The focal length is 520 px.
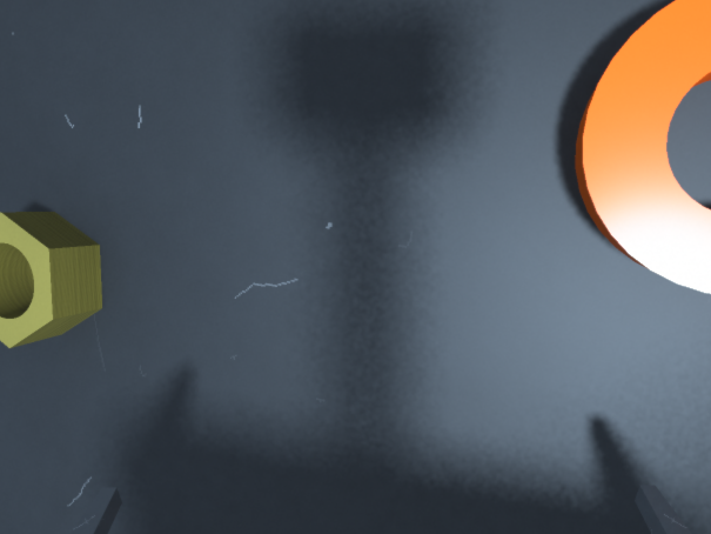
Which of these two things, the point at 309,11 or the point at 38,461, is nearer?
the point at 309,11

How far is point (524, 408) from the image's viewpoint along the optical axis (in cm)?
14.0

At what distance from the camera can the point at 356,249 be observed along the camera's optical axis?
151mm

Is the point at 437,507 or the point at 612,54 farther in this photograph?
the point at 437,507

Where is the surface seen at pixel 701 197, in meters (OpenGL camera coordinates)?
(0.082, 0.017, -0.122)

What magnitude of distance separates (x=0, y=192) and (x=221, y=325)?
4.03 inches

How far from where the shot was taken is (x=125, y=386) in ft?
0.60

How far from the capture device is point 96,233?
0.18m

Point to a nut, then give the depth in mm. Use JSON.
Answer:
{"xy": [55, 274], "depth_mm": 164}

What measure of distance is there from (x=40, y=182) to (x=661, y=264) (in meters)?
0.20

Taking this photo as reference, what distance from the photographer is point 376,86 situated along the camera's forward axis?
144 millimetres

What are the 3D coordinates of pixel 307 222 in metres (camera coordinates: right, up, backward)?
(-0.014, 0.013, -0.155)

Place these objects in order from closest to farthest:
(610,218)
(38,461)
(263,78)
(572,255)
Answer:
(610,218)
(572,255)
(263,78)
(38,461)

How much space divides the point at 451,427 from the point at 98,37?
0.548 feet

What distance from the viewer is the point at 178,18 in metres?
0.16

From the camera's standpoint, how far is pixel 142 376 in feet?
0.59

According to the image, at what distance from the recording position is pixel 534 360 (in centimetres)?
13.8

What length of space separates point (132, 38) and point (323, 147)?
0.248ft
